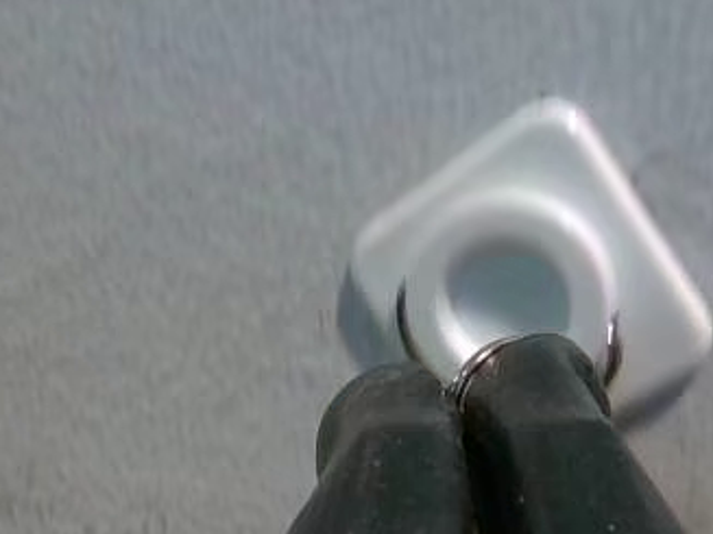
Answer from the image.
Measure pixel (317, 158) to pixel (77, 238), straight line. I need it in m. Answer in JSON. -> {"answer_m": 0.047}
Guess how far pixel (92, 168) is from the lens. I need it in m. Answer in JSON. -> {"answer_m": 0.151}
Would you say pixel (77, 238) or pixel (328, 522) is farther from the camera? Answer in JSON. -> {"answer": "pixel (77, 238)"}
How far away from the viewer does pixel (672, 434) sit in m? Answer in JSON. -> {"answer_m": 0.113}
